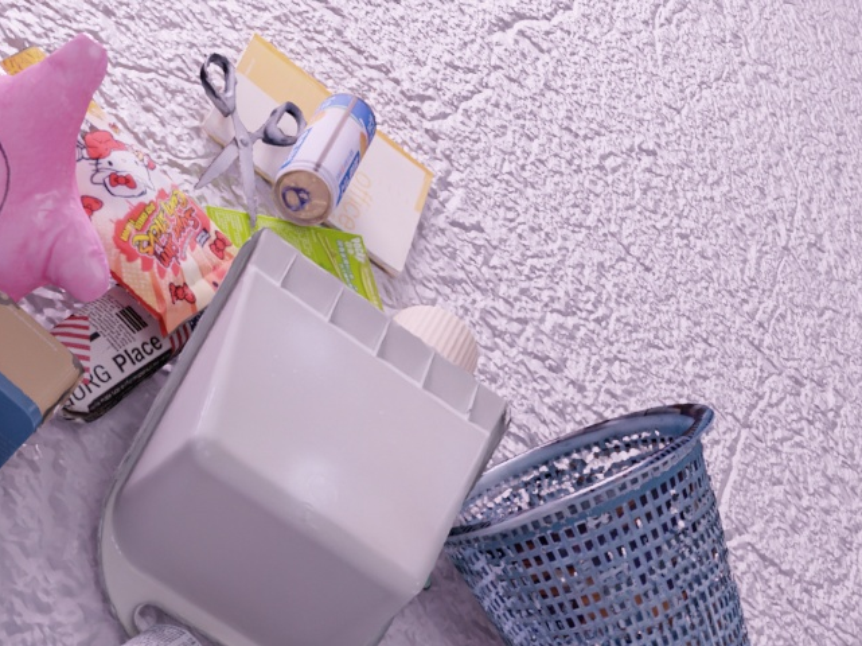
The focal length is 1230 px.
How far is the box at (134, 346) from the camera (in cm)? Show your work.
Edges: (68, 419), (196, 315)
True size ≈ 11.1 cm
Apparent size = √((196 − 68)² + (419 − 315)²) = 165 px
Depth = focal length × true size / apparent size = 1230 × 11.1 / 165 = 82.7 cm
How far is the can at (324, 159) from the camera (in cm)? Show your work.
Edges: (359, 98), (288, 220)
True size ≈ 11.3 cm
Apparent size = √((359 − 288)² + (220 − 98)²) = 141 px
Depth = focal length × true size / apparent size = 1230 × 11.3 / 141 = 98.6 cm
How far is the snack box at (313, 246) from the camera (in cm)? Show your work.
Edges: (205, 205), (374, 278)
True size ≈ 14.3 cm
Apparent size = √((374 − 205)² + (278 − 205)²) = 184 px
Depth = focal length × true size / apparent size = 1230 × 14.3 / 184 = 95.6 cm
